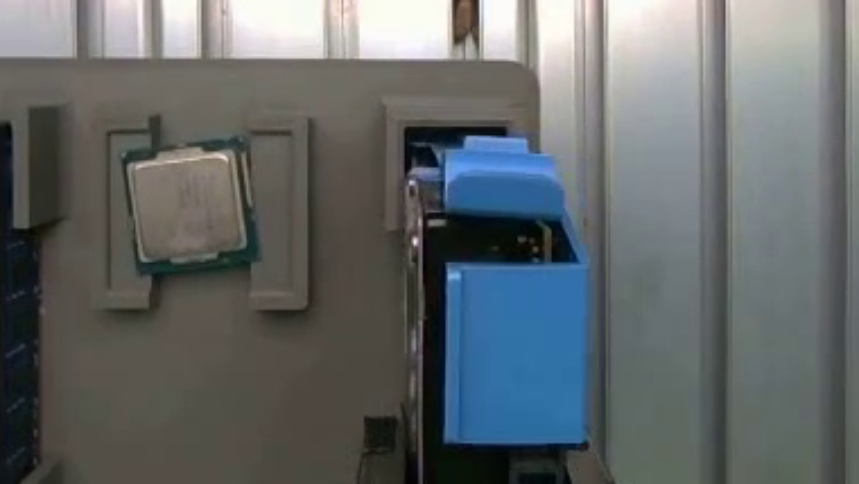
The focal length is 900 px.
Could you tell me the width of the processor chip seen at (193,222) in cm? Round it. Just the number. 4
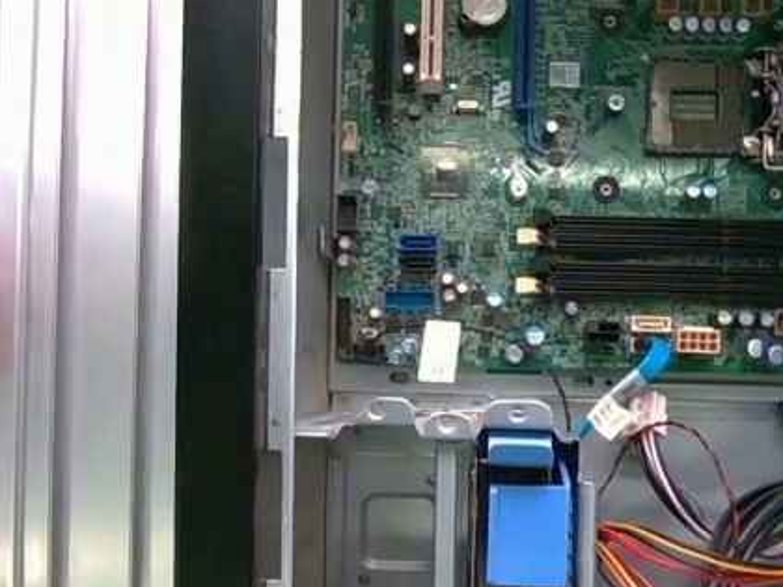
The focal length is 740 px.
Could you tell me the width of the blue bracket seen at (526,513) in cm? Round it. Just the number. 2
